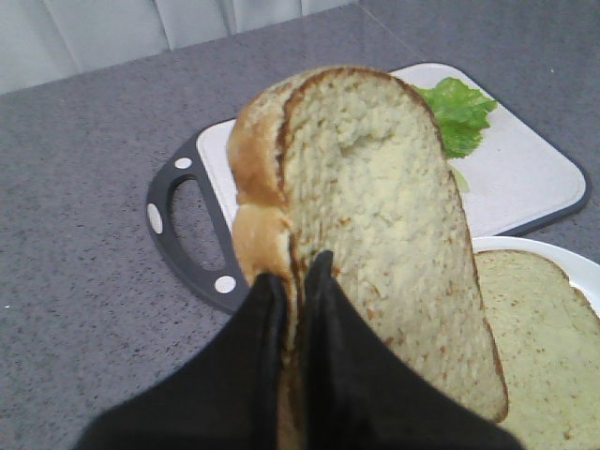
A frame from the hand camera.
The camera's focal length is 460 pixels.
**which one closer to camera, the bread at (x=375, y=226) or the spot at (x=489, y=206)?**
The bread at (x=375, y=226)

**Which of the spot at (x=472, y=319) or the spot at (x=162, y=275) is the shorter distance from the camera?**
The spot at (x=472, y=319)

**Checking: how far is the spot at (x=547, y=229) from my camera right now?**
About 0.37 m

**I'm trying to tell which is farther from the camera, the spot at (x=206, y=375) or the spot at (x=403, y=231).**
The spot at (x=403, y=231)

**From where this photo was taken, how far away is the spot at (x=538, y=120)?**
About 0.47 m

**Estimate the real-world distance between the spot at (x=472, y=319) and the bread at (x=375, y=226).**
About 0.06 m

